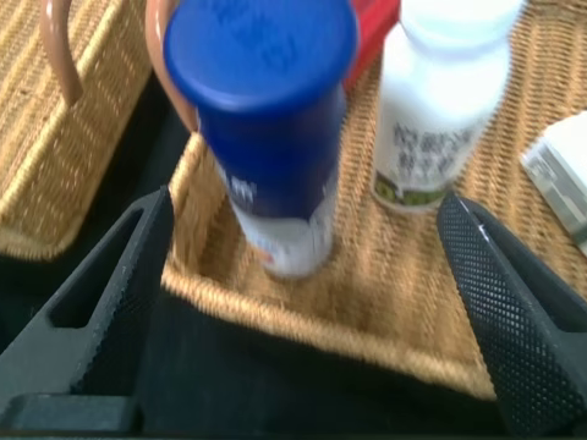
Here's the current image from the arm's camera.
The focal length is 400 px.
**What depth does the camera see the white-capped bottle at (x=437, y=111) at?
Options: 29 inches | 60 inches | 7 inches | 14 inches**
7 inches

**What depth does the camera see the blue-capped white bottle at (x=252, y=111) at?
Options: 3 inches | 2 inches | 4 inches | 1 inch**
4 inches

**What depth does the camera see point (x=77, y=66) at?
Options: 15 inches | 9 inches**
9 inches

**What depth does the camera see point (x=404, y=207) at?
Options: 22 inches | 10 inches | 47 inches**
10 inches

